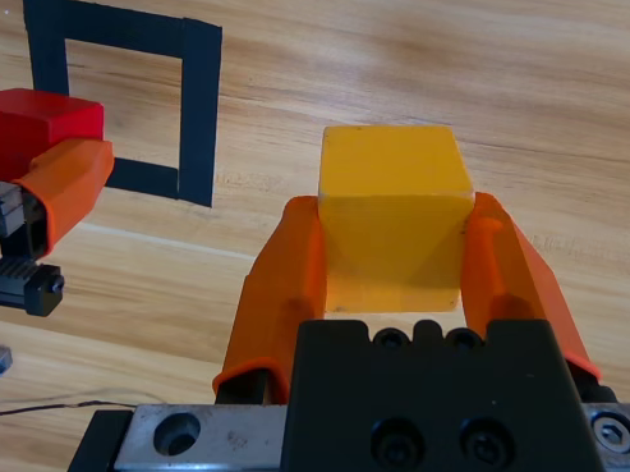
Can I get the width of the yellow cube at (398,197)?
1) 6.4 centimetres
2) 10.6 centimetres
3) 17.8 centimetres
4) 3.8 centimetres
4)
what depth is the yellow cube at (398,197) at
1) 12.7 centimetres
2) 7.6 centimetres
1)
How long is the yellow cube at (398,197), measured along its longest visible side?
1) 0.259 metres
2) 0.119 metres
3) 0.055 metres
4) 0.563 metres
3)
